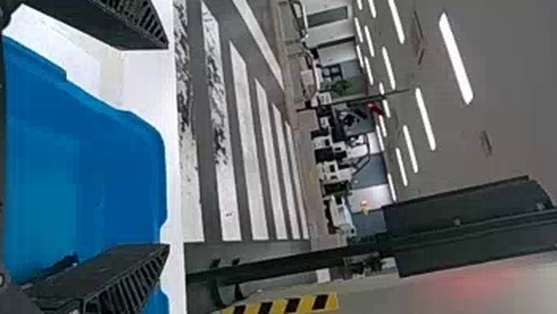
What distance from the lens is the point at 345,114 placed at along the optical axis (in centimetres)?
769.3

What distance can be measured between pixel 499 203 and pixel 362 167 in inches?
262.70

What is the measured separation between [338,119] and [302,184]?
177.8 cm

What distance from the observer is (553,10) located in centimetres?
240.5

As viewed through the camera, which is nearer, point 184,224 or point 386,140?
point 184,224

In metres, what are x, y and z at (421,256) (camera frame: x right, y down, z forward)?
(0.657, 0.456, 1.565)

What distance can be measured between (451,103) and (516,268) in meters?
3.440

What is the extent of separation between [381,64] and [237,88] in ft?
14.591

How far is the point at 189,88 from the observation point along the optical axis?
263.3 centimetres

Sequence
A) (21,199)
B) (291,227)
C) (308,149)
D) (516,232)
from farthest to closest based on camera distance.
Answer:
(308,149), (291,227), (516,232), (21,199)

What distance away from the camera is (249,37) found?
194.95 inches

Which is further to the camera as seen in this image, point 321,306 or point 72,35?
point 321,306

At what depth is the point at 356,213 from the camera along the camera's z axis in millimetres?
8332

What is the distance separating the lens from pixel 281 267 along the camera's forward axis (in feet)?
5.366

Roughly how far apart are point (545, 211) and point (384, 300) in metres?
1.116

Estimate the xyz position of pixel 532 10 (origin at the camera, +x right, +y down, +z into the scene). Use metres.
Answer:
(2.060, -1.191, 2.637)

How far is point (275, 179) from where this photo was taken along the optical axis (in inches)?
186.72

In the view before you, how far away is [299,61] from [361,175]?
304.3 cm

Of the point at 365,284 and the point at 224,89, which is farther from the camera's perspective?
the point at 224,89

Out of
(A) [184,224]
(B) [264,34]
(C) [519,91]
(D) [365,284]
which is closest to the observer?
(A) [184,224]

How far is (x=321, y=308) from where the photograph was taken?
2248 mm

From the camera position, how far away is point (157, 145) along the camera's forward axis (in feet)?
1.492

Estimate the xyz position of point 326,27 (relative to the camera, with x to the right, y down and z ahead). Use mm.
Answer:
(1069, -2896, 7554)
